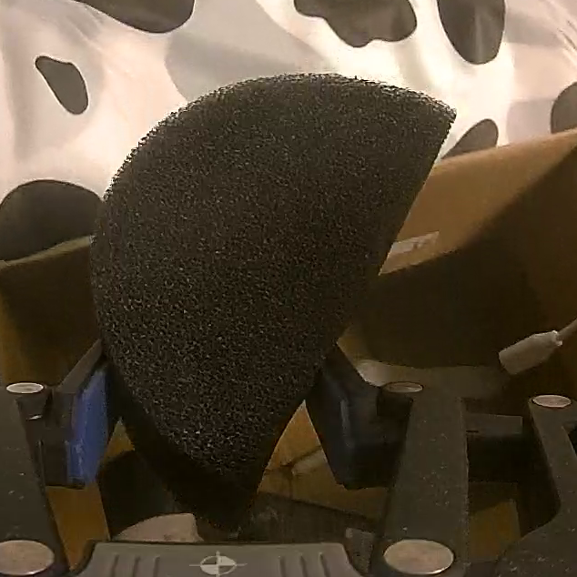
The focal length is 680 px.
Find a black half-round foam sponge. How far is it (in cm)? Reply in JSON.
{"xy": [248, 258], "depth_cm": 13.4}
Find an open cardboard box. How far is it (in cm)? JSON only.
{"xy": [485, 268], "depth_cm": 35.4}
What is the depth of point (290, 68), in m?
0.307
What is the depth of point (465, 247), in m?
0.359
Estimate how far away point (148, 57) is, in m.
0.300
